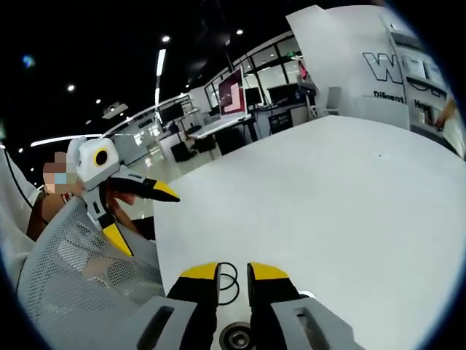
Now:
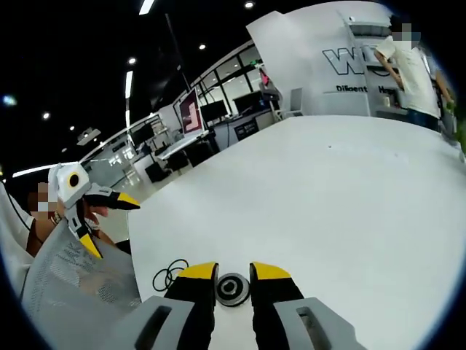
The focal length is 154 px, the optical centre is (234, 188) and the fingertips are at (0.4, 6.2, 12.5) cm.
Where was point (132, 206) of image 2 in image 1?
[170, 198]
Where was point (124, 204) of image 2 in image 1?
[161, 194]
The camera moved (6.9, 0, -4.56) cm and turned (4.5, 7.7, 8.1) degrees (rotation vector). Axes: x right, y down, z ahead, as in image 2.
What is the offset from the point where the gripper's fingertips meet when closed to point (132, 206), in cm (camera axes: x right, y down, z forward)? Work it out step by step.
Match in image 1: (170, 198)
Lens distortion: too large to triangulate
Depth by eye: about 23.3 cm
Right of the camera: about -18.2 cm
Down from the camera: about 3.3 cm
Offset = (right, down, depth) - fingertips = (-18.2, 3.3, 23.3) - (0.4, 6.2, 12.5) = (-18.6, -2.9, 10.8) cm
Between the fingers? no
